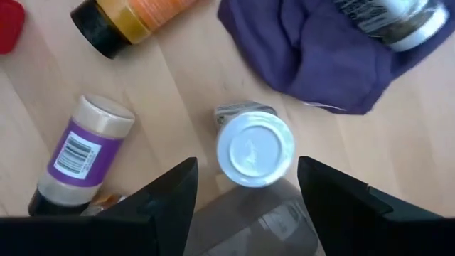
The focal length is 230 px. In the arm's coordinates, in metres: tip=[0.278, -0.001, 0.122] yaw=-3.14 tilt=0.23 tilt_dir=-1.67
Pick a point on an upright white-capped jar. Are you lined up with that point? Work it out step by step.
Upright white-capped jar: pixel (254, 148)
Spot straight below the gripper: (244, 155)
Offset right in the image ≈ 0.006 m
Offset up in the image ≈ 0.003 m
Image right, in the arm's axes = (cos(yaw), sin(yaw)) = (cos(-3.14), sin(-3.14)) = (-1.000, -0.002)
Image up, in the arm's axes = (-sin(yaw), cos(yaw)) = (0.002, -1.000)
Move = offset right × image right + offset up × image up = 0.006 × (-1.000, -0.002) + 0.003 × (0.002, -1.000) = (-0.006, -0.003) m
Target = tip + move = (0.278, -0.001) + (-0.006, -0.003) = (0.272, -0.004) m
Distance to move = √((-0.006)² + (-0.003)²) = 0.007 m
Lined up (within 0.02 m)? 0.007 < 0.02, so yes
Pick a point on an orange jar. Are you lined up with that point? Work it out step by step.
Orange jar: pixel (138, 17)
Spot straight below the gripper: (244, 155)
Offset right in the image ≈ -0.077 m
Offset up in the image ≈ 0.094 m
Image right, in the arm's axes = (cos(yaw), sin(yaw)) = (cos(-3.14), sin(-3.14)) = (-1.000, -0.002)
Image up, in the arm's axes = (-sin(yaw), cos(yaw)) = (0.002, -1.000)
Move = offset right × image right + offset up × image up = -0.077 × (-1.000, -0.002) + 0.094 × (0.002, -1.000) = (0.077, -0.094) m
Target = tip + move = (0.278, -0.001) + (0.077, -0.094) = (0.355, -0.095) m
Distance to move = √(0.077² + (-0.094)²) = 0.122 m
Lined up (within 0.02 m)? 0.122 ≥ 0.02, so no
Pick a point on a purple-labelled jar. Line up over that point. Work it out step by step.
Purple-labelled jar: pixel (78, 153)
Spot straight below the gripper: (244, 155)
Offset right in the image ≈ -0.129 m
Offset up in the image ≈ -0.013 m
Image right, in the arm's axes = (cos(yaw), sin(yaw)) = (cos(-3.14), sin(-3.14)) = (-1.000, -0.002)
Image up, in the arm's axes = (-sin(yaw), cos(yaw)) = (0.002, -1.000)
Move = offset right × image right + offset up × image up = -0.129 × (-1.000, -0.002) + (-0.013) × (0.002, -1.000) = (0.129, 0.013) m
Target = tip + move = (0.278, -0.001) + (0.129, 0.013) = (0.407, 0.012) m
Distance to move = √(0.129² + 0.013²) = 0.130 m
Lined up to begin with (within 0.02 m)? 0.130 ≥ 0.02, so no
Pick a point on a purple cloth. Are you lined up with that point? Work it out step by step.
Purple cloth: pixel (312, 49)
Spot straight below the gripper: (244, 155)
Offset right in the image ≈ 0.069 m
Offset up in the image ≈ 0.076 m
Image right, in the arm's axes = (cos(yaw), sin(yaw)) = (cos(-3.14), sin(-3.14)) = (-1.000, -0.002)
Image up, in the arm's axes = (-sin(yaw), cos(yaw)) = (0.002, -1.000)
Move = offset right × image right + offset up × image up = 0.069 × (-1.000, -0.002) + 0.076 × (0.002, -1.000) = (-0.069, -0.076) m
Target = tip + move = (0.278, -0.001) + (-0.069, -0.076) = (0.209, -0.077) m
Distance to move = √((-0.069)² + (-0.076)²) = 0.103 m
Lined up (within 0.02 m)? 0.103 ≥ 0.02, so no
